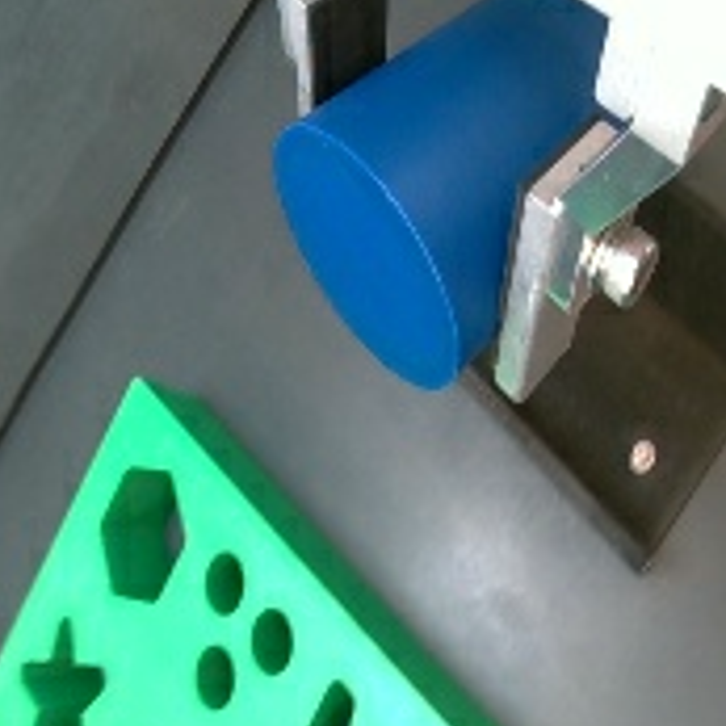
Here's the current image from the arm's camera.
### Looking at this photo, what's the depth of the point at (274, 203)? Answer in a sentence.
Measured from the camera, the point at (274, 203) is 15.2 inches away.

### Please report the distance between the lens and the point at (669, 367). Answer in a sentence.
From the viewpoint of this photo, the point at (669, 367) is 11.2 inches away.

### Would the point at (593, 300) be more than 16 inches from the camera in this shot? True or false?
false

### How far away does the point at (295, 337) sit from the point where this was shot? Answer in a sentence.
The camera sees the point at (295, 337) at a depth of 14.4 inches.

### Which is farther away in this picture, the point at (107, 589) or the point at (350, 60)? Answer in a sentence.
Of the point at (107, 589) and the point at (350, 60), the more distant from the viewpoint is the point at (107, 589).

